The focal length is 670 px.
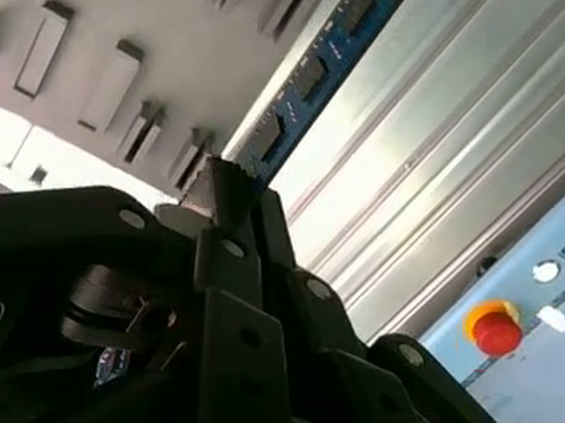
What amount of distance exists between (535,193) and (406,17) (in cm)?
15.2

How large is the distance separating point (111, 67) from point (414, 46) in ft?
0.59

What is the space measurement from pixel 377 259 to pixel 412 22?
0.16m

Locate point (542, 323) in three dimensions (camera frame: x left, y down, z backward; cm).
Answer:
(-17.5, 7.7, -47.6)

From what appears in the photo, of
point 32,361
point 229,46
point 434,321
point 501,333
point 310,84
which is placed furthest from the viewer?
point 434,321

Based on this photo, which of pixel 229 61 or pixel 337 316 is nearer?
pixel 337 316

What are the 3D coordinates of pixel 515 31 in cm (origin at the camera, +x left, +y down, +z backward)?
(-13.4, -10.4, -41.7)

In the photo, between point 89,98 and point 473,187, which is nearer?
point 89,98

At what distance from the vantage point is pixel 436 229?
18.75 inches

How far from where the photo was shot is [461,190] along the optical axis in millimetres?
464

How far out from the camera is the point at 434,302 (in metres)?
0.50

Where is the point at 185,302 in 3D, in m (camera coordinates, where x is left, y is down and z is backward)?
(0.016, 0.015, -0.109)

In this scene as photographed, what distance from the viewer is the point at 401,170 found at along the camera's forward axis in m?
0.45

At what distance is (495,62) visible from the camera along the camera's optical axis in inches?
16.70

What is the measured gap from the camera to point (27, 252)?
93 mm

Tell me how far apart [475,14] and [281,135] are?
11.36 inches

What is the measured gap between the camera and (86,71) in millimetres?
398

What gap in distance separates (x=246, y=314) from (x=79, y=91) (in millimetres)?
337

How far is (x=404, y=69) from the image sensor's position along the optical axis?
1.383ft

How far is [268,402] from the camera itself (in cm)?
8.6

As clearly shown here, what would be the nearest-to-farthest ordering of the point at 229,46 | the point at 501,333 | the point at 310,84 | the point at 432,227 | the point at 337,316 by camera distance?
the point at 337,316
the point at 310,84
the point at 229,46
the point at 501,333
the point at 432,227

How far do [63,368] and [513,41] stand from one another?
14.90 inches

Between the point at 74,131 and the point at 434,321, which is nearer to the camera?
the point at 74,131
